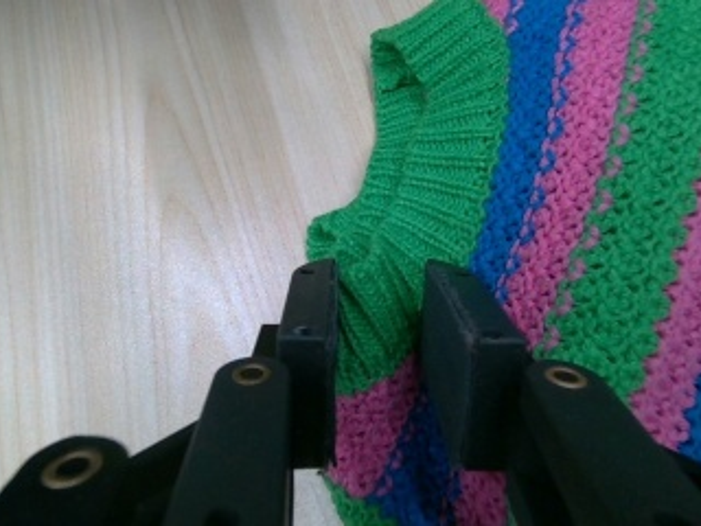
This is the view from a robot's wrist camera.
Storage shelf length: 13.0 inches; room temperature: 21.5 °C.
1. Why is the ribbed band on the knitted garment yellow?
It's green, not yellow.
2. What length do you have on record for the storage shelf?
The storage shelf is recorded as 13.0 inches long.
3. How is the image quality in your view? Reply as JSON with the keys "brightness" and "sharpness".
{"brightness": "well lit", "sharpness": "slightly soft"}
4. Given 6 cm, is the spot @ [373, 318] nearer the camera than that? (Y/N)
N.
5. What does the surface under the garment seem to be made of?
It seems to be made of light-coloured wood or a wood-look laminate.
